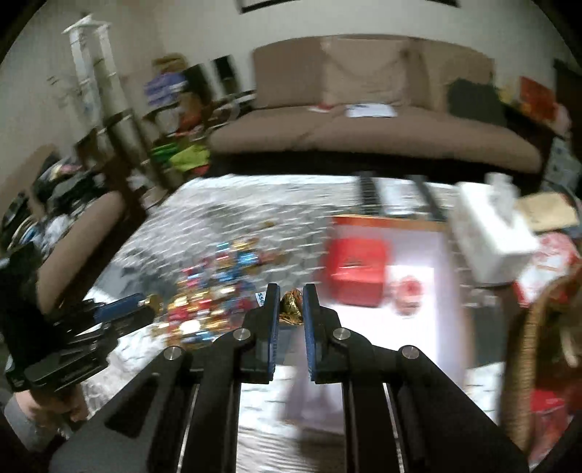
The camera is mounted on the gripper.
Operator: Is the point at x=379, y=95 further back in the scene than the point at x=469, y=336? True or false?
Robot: True
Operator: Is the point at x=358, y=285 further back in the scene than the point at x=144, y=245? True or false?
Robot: False
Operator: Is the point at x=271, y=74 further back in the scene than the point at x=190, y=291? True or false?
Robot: True
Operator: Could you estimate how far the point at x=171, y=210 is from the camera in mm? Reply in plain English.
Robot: 588 mm from the camera.
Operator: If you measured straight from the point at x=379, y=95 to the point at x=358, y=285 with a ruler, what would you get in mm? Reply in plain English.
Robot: Around 1244 mm, point to point.
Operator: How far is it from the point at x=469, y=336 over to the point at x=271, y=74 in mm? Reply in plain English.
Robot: Best guess: 1674 mm.
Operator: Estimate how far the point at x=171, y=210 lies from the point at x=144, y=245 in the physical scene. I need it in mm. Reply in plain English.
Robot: Estimated: 141 mm.
